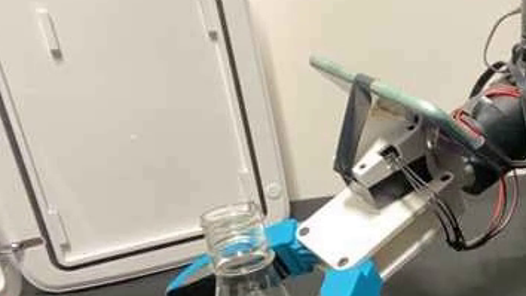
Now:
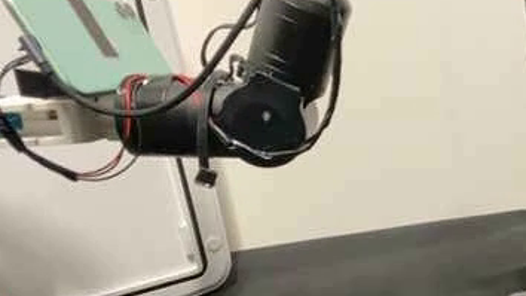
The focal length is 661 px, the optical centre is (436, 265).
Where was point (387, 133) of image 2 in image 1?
[447, 84]
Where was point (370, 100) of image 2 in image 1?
[432, 49]
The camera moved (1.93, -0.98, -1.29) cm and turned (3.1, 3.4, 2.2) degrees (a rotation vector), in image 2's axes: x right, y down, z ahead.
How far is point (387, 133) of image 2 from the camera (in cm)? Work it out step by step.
In image 1: (447, 84)
Lens distortion: small
Corrected for the turn = (447, 84) rotated by (-3.1, -3.4, -2.2) degrees = (402, 122)
Disparity in x = 402 − 387 = 15 px
Pixels from centre = 402 − 436 = -34 px
Depth = (focal length × move right − pixels from centre × move ahead) ÷ disparity = (661 × 1.93 − (-34) × (-1.29)) ÷ 15 = (1275.73 − 43.86) ÷ 15 = 1231.87 ÷ 15 = 82.1 cm
